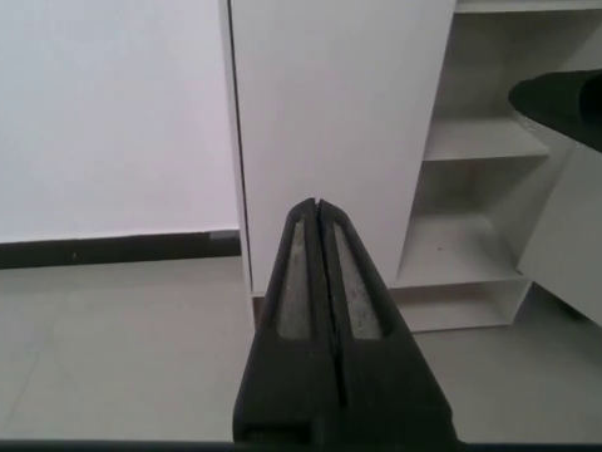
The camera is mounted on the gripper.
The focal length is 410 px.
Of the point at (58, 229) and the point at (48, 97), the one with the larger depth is the point at (58, 229).
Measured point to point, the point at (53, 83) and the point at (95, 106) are 6.7cm apart.
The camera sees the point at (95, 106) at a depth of 63.6cm.
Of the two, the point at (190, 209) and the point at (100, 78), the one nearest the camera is the point at (100, 78).
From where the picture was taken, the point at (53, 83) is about 61.0cm away.
